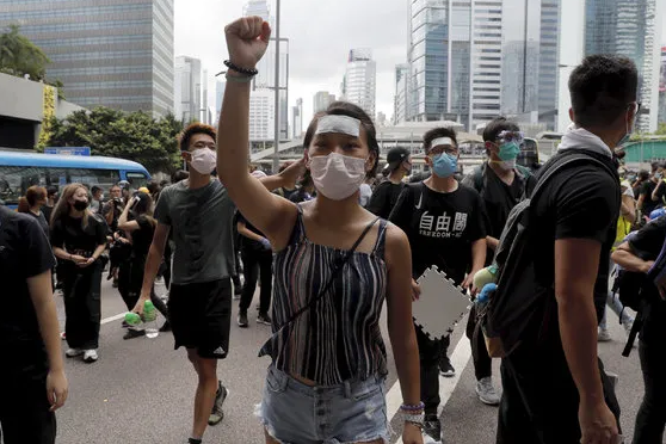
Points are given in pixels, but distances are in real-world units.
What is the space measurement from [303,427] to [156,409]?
2845 mm

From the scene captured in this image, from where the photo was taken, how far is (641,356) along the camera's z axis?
317cm

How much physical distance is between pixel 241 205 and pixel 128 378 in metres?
3.87

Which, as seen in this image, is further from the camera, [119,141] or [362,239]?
[119,141]

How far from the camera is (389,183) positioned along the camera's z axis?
5550mm

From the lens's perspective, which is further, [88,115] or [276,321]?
[88,115]

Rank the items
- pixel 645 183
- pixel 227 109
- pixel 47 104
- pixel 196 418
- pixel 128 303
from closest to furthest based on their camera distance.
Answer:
1. pixel 227 109
2. pixel 196 418
3. pixel 128 303
4. pixel 645 183
5. pixel 47 104

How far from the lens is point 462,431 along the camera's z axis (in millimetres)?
3898

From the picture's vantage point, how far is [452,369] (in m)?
5.12

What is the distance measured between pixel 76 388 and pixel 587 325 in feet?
14.7

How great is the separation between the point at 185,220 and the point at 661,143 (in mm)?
66346

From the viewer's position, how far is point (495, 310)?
7.04 feet

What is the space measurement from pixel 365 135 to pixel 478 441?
258cm

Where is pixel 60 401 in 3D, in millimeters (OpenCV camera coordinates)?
(-1146, 755, 2357)

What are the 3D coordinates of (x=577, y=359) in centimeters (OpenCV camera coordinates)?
(76, 43, 177)

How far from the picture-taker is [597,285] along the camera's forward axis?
7.23ft

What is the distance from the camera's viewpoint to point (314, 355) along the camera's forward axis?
1.88m

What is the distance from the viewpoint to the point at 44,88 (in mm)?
41712

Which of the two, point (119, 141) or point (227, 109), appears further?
point (119, 141)

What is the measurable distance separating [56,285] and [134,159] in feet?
137

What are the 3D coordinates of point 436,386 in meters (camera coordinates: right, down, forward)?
(0.67, 1.06, 3.67)

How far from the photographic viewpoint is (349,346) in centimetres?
188

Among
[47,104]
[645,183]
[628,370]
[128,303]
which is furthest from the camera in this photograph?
[47,104]
